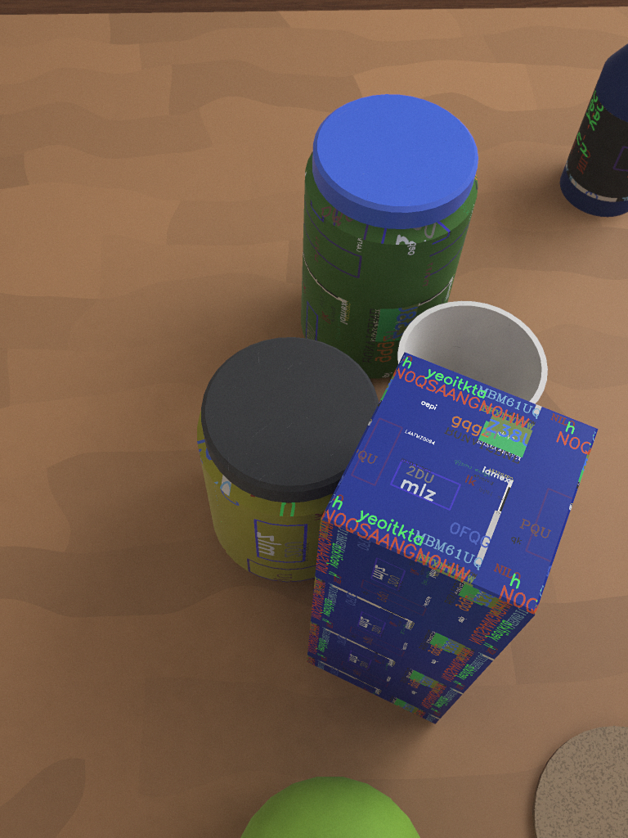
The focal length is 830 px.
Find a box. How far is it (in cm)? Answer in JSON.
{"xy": [441, 535], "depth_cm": 25.6}
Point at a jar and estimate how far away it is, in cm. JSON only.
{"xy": [280, 448], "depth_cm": 35.4}
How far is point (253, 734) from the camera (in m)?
0.40
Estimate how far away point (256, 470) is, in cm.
34.8
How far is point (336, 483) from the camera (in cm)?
35.1
